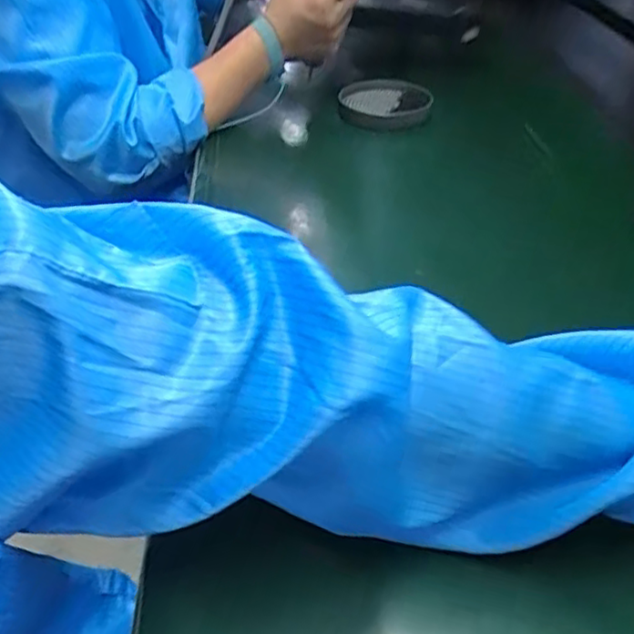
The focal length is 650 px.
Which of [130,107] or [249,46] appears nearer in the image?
[130,107]

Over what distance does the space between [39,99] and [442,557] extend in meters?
0.589

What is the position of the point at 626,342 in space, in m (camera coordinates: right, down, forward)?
(0.155, 0.013, 0.327)

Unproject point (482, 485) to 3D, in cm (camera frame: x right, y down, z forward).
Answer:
(7.7, 7.8, 30.3)

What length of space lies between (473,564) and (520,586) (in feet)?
0.080

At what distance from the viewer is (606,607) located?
31.4 centimetres

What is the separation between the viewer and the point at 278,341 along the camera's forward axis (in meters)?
0.271

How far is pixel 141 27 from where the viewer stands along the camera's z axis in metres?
0.738

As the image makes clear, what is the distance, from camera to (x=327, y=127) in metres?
0.832

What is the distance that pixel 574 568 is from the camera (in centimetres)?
32.7

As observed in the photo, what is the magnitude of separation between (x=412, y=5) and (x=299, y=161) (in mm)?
315

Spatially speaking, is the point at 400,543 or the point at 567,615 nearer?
the point at 567,615

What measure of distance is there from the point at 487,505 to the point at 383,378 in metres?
0.102

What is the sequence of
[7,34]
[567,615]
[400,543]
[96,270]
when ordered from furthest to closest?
1. [7,34]
2. [400,543]
3. [567,615]
4. [96,270]

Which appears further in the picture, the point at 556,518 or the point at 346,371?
the point at 556,518

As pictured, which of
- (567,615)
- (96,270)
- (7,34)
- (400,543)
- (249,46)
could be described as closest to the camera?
(96,270)

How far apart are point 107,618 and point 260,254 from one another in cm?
35.3

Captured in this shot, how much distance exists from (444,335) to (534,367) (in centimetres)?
4.3

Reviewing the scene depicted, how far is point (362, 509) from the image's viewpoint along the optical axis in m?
0.319

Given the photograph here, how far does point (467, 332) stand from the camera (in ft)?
0.963

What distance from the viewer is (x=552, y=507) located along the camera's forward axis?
0.308 m

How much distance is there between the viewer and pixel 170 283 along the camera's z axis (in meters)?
0.247

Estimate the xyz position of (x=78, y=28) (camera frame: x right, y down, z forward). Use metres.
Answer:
(-0.241, -0.292, 0.662)
